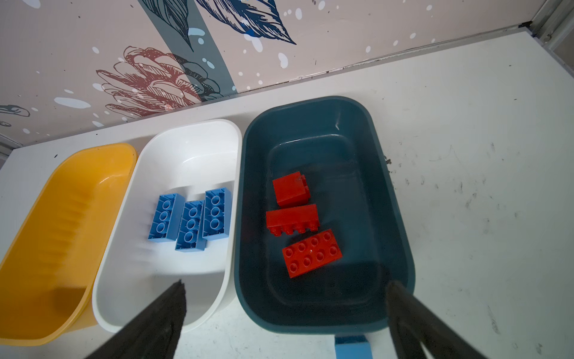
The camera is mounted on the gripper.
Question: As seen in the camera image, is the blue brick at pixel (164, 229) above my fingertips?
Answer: yes

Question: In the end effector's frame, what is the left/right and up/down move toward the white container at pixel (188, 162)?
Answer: left by 16.6 centimeters, then down by 5.0 centimeters

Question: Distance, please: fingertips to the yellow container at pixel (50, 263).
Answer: ~42.2 centimeters

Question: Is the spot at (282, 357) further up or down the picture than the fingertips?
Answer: down

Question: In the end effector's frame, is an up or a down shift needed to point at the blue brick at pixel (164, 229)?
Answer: down

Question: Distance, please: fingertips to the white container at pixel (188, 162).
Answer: ~31.5 centimeters

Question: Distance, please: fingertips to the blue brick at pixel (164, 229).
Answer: ~25.7 centimeters

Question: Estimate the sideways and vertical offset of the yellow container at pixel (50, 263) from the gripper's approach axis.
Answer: left by 35.6 centimeters, then down by 16.2 centimeters

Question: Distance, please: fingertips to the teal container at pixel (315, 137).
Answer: ~25.0 centimeters

